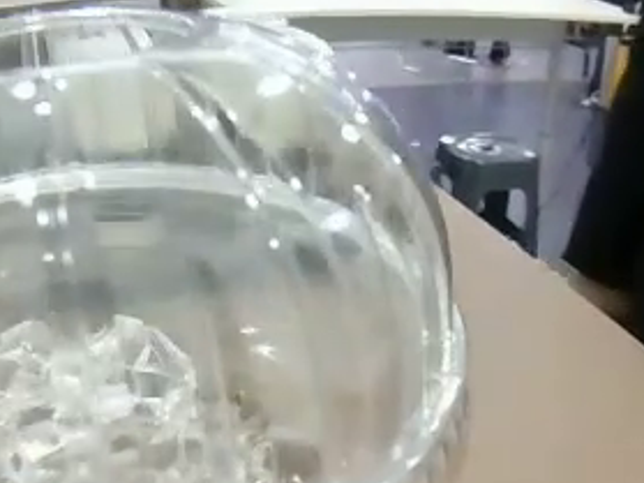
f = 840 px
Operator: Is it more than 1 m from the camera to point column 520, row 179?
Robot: Yep
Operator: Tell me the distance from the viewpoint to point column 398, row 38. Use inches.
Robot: Somewhere near 80.1 in.
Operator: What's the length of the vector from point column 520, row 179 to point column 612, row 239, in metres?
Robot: My estimate is 1.735 m.
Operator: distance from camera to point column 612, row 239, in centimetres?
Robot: Point column 612, row 239 sits about 72.7 cm away.
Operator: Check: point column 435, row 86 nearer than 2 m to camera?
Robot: Nope
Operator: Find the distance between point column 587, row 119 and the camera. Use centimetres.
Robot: It's roughly 411.2 cm from the lens.
